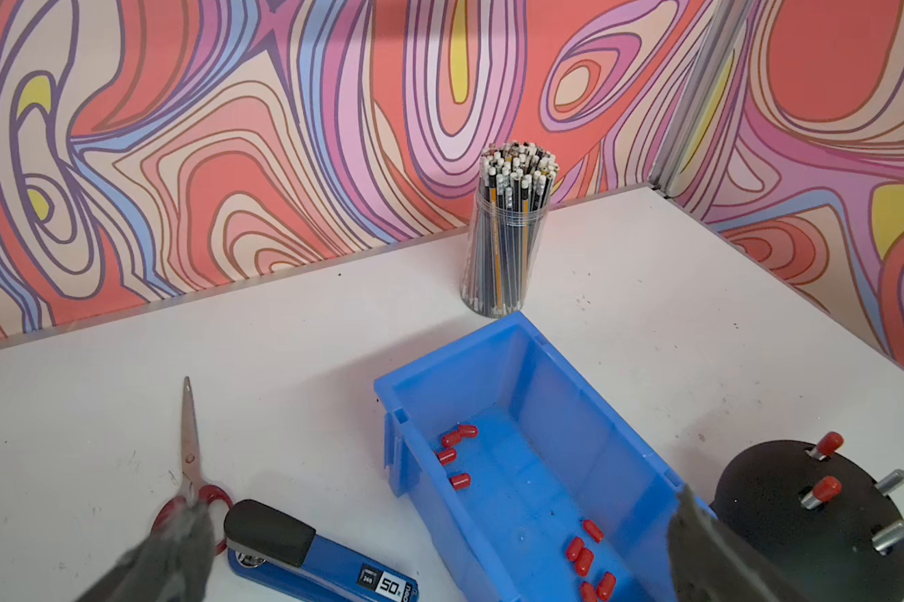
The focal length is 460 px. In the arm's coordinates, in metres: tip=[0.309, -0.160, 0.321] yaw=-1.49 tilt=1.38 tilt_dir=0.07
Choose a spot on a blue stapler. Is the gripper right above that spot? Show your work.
Blue stapler: pixel (323, 563)
Spot straight below the gripper: below the image
Gap right in the image ≈ -0.054 m
Gap up in the image ≈ 0.092 m
Image right, in the arm's axes = (cos(yaw), sin(yaw)) = (cos(-1.49), sin(-1.49)) = (0.081, -0.997)
Image up, in the arm's axes = (-sin(yaw), cos(yaw)) = (0.997, 0.081)
Move = gap right × image right + gap up × image up = -0.054 × (0.081, -0.997) + 0.092 × (0.997, 0.081) = (0.087, 0.061) m
Goal = tip + move = (0.309, -0.160) + (0.087, 0.061) = (0.396, -0.099) m
Distance to move = √(0.087² + 0.061²) = 0.106 m
Lined up (within 0.02 m)? 0.106 ≥ 0.02, so no
